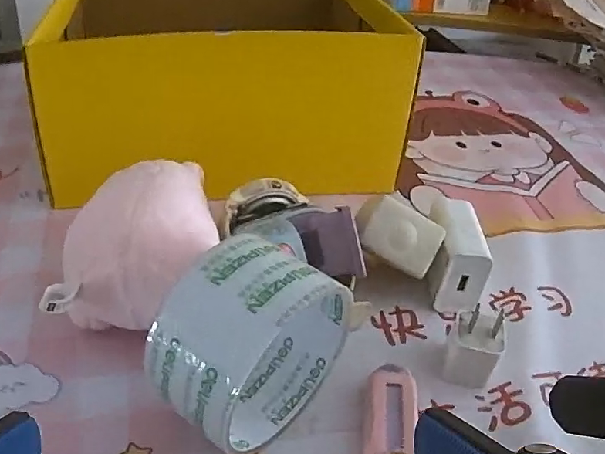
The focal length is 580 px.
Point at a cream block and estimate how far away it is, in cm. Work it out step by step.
Position in the image: (402, 225)
Edges: (359, 210), (434, 258)
Size in the image = √((434 - 359)² + (258 - 210)²) = 89 px
Real size ≈ 4.8 cm
Distance = focal length · real size / size in the image = 580 · 4.8 / 89 = 31.3 cm
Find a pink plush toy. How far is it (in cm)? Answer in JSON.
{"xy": [140, 241], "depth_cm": 25.1}
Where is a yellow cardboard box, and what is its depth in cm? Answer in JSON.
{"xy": [228, 105], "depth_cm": 33.8}
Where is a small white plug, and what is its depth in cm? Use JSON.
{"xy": [474, 349], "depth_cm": 25.9}
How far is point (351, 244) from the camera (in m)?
0.286
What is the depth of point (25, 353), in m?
0.287
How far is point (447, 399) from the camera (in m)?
0.270
